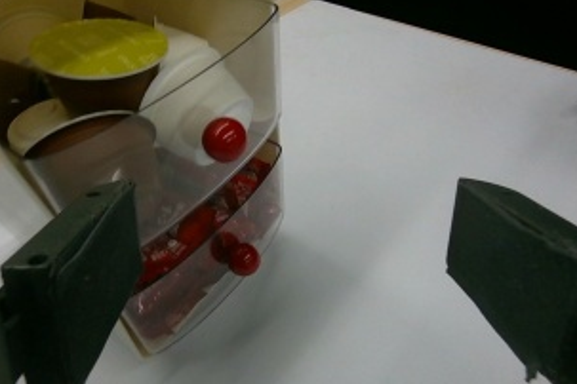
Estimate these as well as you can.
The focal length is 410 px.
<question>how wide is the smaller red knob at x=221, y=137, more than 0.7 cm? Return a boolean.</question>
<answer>true</answer>
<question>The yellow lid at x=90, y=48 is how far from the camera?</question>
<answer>16.5 cm</answer>
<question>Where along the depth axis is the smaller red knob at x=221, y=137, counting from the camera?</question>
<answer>16.2 cm</answer>
